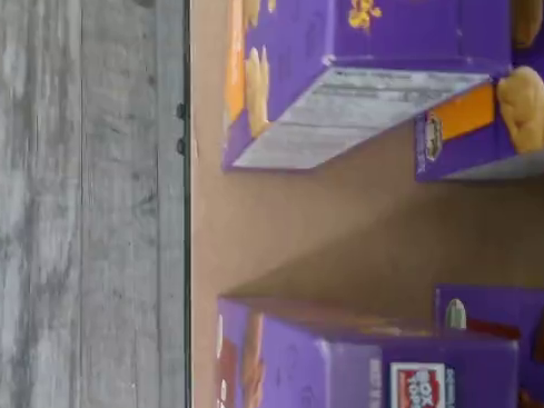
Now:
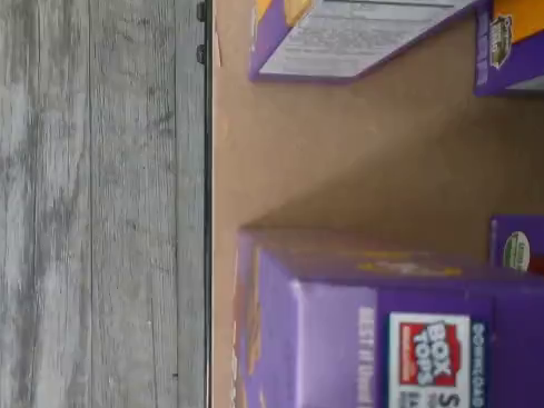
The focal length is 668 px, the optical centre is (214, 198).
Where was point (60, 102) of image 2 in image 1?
[55, 187]
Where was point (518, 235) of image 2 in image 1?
[456, 301]
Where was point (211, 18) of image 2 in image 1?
[190, 116]
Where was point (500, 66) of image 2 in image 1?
[434, 158]
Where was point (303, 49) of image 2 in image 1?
[266, 150]
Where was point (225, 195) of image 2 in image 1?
[202, 269]
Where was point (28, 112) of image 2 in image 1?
[25, 196]
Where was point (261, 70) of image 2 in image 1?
[233, 164]
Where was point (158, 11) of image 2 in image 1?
[142, 107]
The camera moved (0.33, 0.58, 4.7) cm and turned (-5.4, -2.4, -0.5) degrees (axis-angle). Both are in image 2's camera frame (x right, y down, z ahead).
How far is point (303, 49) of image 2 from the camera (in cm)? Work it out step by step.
Match in image 1: (266, 150)
Lens distortion: small
With the camera's turn undone = (266, 150) rotated by (5.4, 2.4, 0.5) degrees = (296, 86)
Disparity in y = 86 - 49 = 37 px
Pixels from centre = 86 - 198 = -112 px
Depth = (focal length * move down - pixels from centre * move ahead) / disparity = (668 * 0.58 - (-112) * 4.7) / 37 = (387.44 - (-526.4)) / 37 = 913.84 / 37 = 24.7 cm
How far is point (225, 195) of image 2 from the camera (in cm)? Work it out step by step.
Match in image 1: (202, 269)
Lens distortion: small
With the camera's turn undone = (202, 269) rotated by (5.4, 2.4, 0.5) degrees = (230, 206)
Disparity in y = 206 - 195 = 11 px
Pixels from centre = 206 - 198 = 8 px
Depth = (focal length * move down - pixels from centre * move ahead) / disparity = (668 * 0.58 - 8 * 4.7) / 11 = (387.44 - 37.6) / 11 = 349.84 / 11 = 31.8 cm
